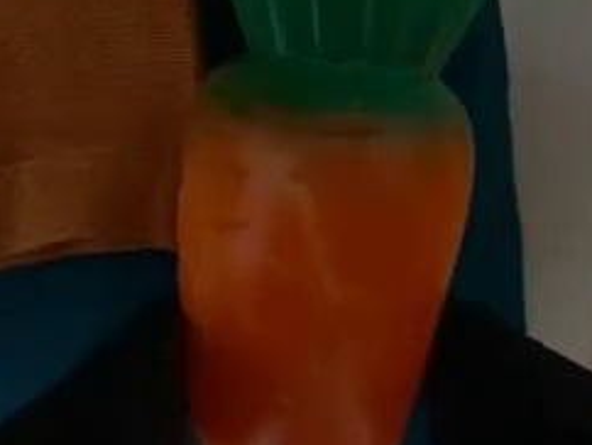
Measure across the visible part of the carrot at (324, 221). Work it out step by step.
Real size ≈ 3.3 cm
Edges: (180, 203), (461, 239)
Size in pixels = √((461 − 180)² + (239 − 203)²) = 283 px
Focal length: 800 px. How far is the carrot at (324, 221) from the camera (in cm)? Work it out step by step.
Depth = focal length × real size ÷ size in pixels = 800 × 3.3 ÷ 283 = 9.3 cm
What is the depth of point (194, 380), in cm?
9.8
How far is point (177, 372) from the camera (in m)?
0.089
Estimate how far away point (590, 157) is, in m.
0.123
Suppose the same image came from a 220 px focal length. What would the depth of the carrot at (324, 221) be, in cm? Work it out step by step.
Depth = focal length × real size ÷ size in pixels = 220 × 3.3 ÷ 283 = 2.6 cm
